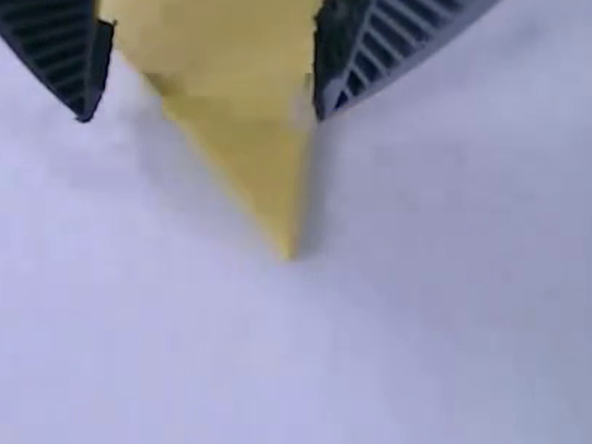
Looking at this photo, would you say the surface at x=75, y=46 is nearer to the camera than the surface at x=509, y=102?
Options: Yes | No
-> Yes
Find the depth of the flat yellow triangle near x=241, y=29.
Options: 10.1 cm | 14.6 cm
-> 14.6 cm
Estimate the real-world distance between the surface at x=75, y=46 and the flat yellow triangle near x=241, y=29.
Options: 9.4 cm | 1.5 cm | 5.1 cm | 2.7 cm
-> 5.1 cm
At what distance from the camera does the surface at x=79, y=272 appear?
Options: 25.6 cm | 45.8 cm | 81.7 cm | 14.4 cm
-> 14.4 cm
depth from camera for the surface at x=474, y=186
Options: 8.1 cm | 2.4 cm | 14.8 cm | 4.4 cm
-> 14.8 cm
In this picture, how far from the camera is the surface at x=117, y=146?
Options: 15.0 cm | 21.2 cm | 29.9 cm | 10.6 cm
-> 15.0 cm
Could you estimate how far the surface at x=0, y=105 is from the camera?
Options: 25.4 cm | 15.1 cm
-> 15.1 cm
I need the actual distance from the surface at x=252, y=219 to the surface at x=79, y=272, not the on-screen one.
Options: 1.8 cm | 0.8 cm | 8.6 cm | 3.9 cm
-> 3.9 cm
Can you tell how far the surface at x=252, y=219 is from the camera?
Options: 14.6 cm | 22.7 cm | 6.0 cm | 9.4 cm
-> 14.6 cm
